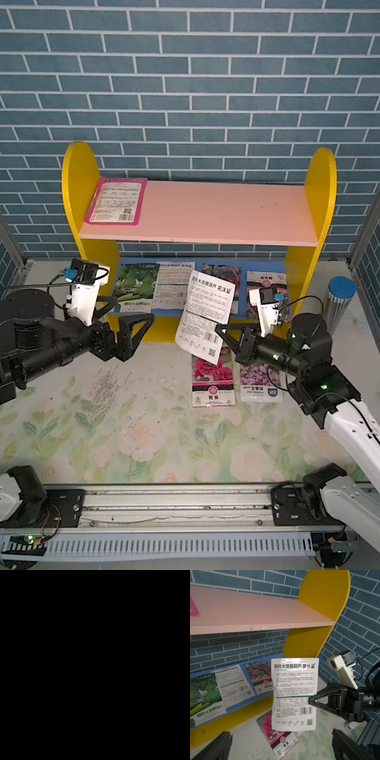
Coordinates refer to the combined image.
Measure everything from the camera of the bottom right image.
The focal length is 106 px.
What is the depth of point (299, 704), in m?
0.25
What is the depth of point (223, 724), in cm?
43.7
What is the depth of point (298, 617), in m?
0.30
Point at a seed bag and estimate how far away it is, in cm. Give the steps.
Location: (294, 692)
Edge pixels: (273, 694), (314, 694)
Apparent span = 314 − 273 = 41 px
Real span ≈ 10.0 cm
Distance from the camera = focal length × real span ÷ apparent span = 106 × 10.0 ÷ 41 = 25.9 cm
